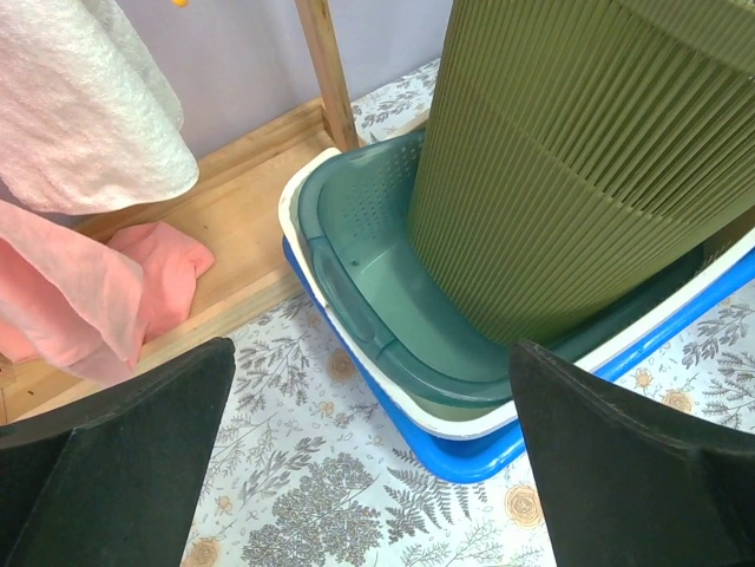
- left or right of the gripper, the blue tray near (457, 461)?
- right
- How far is the blue tray near (457, 461) in front of your fingers, counting only the direction they point in cm?
- around 4.6 cm
